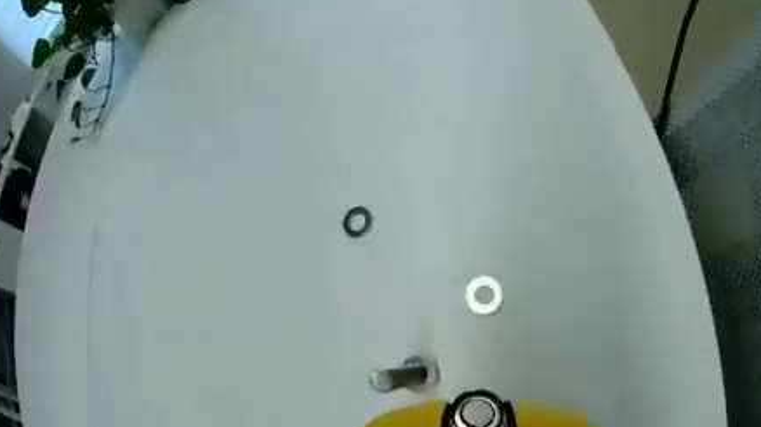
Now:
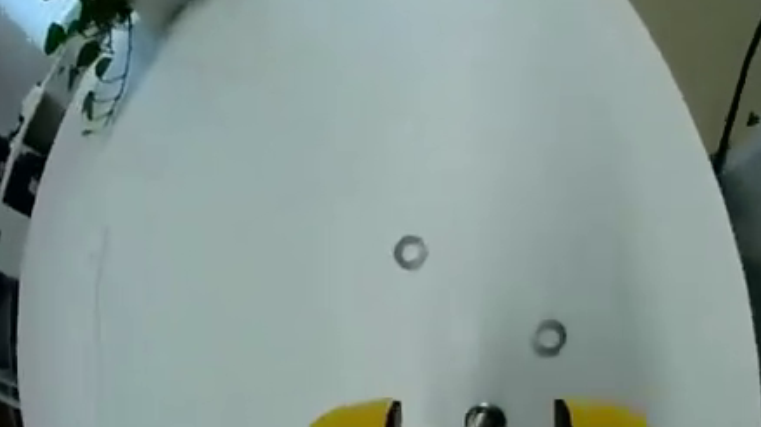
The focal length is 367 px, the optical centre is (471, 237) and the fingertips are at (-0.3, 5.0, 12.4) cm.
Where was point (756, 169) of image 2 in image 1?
[699, 127]
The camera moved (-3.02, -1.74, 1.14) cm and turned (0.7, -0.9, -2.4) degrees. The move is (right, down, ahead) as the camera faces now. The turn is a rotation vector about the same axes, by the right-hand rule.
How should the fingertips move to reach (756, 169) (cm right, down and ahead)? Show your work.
In image 1: (699, 127)
Lens distortion: too large to triangulate
Estimated depth ≈ 17.3 cm
Right of the camera ≈ 17.6 cm
Down from the camera ≈ -4.2 cm
From the fingertips = (right, down, depth) - fingertips = (17.6, -4.2, 17.3) - (-0.3, 5.0, 12.4) = (17.9, -9.2, 4.9) cm
Between the fingers? no
